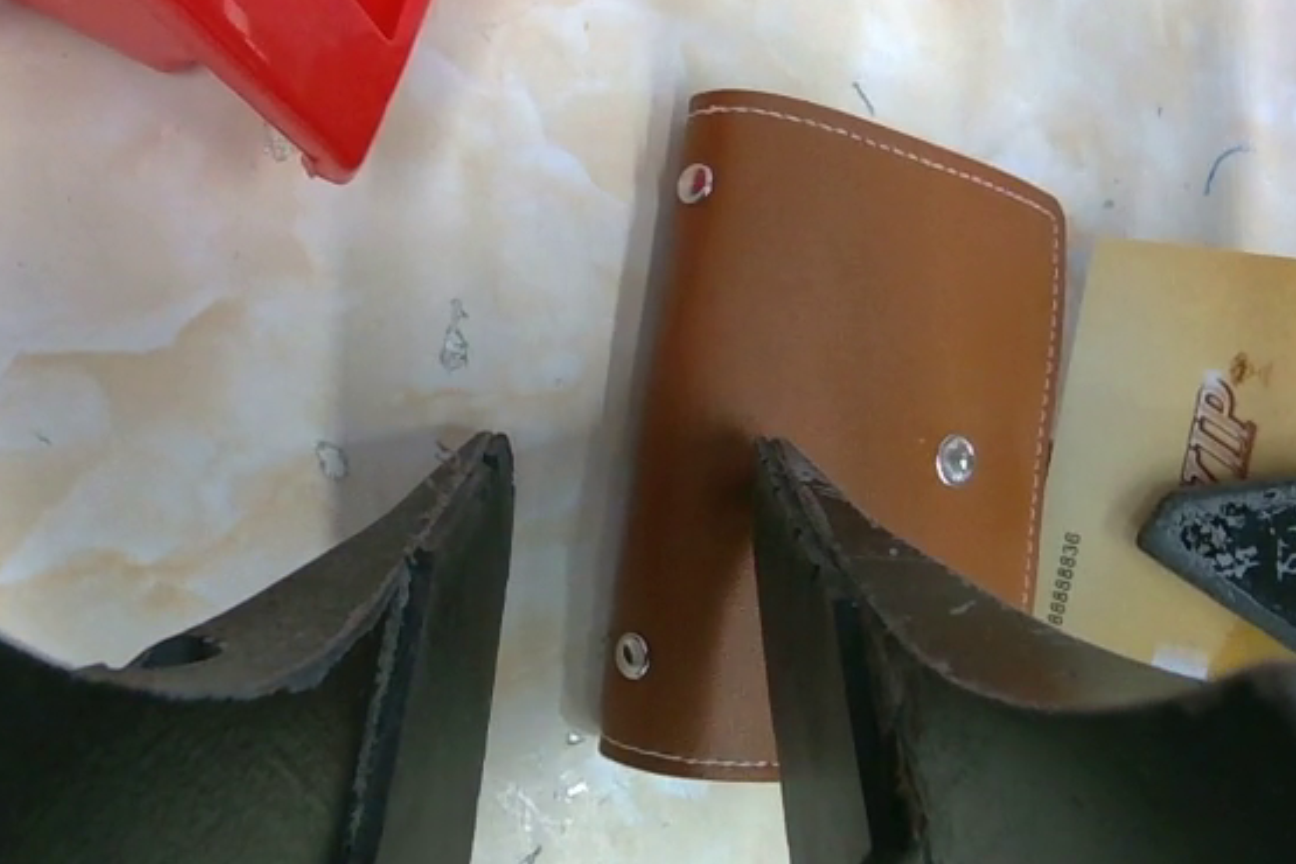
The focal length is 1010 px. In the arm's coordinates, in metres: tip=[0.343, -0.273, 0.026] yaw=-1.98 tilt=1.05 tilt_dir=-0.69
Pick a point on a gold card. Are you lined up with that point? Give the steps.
Gold card: at (1252, 360)
Going straight down, the gripper lands at: (591, 461)
Gap right in the picture ≈ 0.105 m
Gap up in the picture ≈ 0.016 m
Picture right, in the arm's axes = (cos(yaw), sin(yaw)) = (cos(-1.98), sin(-1.98)) = (-0.398, -0.917)
Picture up, in the arm's axes = (-sin(yaw), cos(yaw)) = (0.917, -0.398)
Move = gap right * picture right + gap up * picture up = 0.105 * (-0.398, -0.917) + 0.016 * (0.917, -0.398) = (-0.027, -0.103) m
New position = tip + move = (0.343, -0.273) + (-0.027, -0.103) = (0.316, -0.376) m
Distance to move = sqrt((-0.027)^2 + (-0.103)^2) = 0.106 m
Lined up (within 0.02 m)? 0.106 >= 0.02, so no
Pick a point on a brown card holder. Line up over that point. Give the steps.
Brown card holder: at (860, 321)
Going straight down, the gripper lands at: (591, 461)
Gap right in the picture ≈ 0.039 m
Gap up in the picture ≈ 0.022 m
Picture right, in the arm's axes = (cos(yaw), sin(yaw)) = (cos(-1.98), sin(-1.98)) = (-0.398, -0.917)
Picture up, in the arm's axes = (-sin(yaw), cos(yaw)) = (0.917, -0.398)
Move = gap right * picture right + gap up * picture up = 0.039 * (-0.398, -0.917) + 0.022 * (0.917, -0.398) = (0.005, -0.045) m
New position = tip + move = (0.343, -0.273) + (0.005, -0.045) = (0.348, -0.318) m
Distance to move = sqrt(0.005^2 + (-0.045)^2) = 0.045 m
Lined up already (within 0.02 m)? 0.045 >= 0.02, so no
